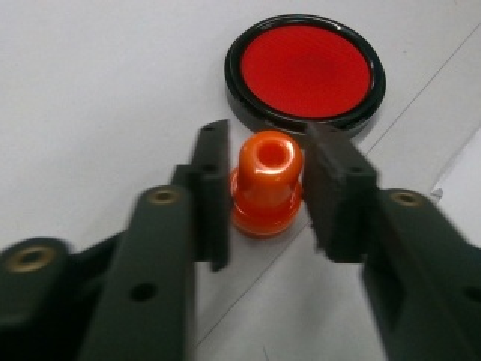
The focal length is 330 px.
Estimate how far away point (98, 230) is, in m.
0.11
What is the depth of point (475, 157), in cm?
13.4
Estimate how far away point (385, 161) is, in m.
0.13
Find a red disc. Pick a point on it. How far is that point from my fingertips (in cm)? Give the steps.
Where the fingertips would meet: pixel (259, 166), depth ≈ 10.8 cm
Red disc: pixel (305, 71), depth ≈ 13.7 cm
Ahead = object depth - fingertip depth = 13.7 - 10.8 = 2.9 cm
Right of the fingertips ≈ 2.1 cm
Down from the fingertips ≈ -4.1 cm
Total distance = √(ahead² + right² + down²) = √(2.9² + 2.1² + (-4.1)²) = 5.4 cm
